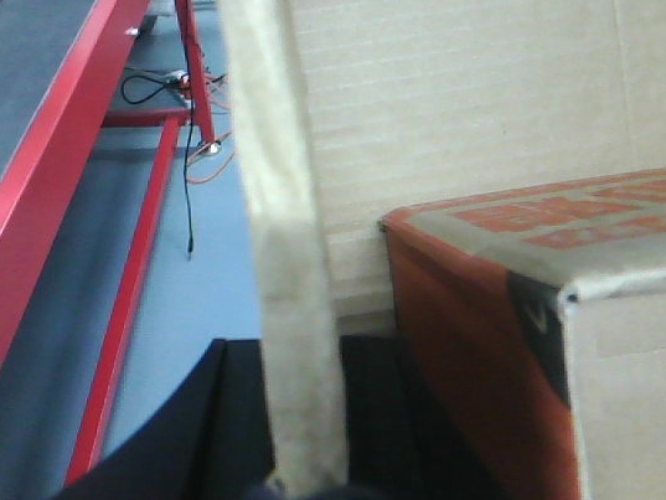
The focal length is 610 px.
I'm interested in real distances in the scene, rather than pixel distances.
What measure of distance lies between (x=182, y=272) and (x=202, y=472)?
1.043 metres

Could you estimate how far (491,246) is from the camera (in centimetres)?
16.7

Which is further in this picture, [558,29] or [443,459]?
[558,29]

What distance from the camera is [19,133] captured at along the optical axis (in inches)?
29.17

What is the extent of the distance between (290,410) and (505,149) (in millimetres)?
215

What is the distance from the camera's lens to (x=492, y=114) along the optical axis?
0.853 feet

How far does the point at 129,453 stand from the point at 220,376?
0.022 metres

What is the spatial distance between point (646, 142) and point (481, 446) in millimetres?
157

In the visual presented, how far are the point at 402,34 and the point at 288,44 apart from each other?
183 millimetres

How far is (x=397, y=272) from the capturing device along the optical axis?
0.255m

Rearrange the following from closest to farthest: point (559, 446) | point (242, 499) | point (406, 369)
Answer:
point (242, 499) → point (406, 369) → point (559, 446)

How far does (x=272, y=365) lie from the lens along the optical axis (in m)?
0.077

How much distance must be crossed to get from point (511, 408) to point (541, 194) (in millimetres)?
91

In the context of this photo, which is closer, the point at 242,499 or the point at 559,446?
the point at 242,499

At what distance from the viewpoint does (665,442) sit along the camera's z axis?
0.864ft

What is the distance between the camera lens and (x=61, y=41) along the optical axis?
2.949 feet

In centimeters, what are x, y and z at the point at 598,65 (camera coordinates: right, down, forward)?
(11.2, -7.8, 26.1)

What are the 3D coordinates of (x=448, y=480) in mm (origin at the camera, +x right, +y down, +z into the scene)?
(13, 27, 75)

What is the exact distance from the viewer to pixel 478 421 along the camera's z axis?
0.205 m

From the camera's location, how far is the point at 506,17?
0.251 metres

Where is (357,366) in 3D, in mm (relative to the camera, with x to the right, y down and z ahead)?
(4, 18, 95)

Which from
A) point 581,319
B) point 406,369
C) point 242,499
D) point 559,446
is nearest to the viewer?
point 242,499

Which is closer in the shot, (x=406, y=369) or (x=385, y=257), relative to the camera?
(x=406, y=369)
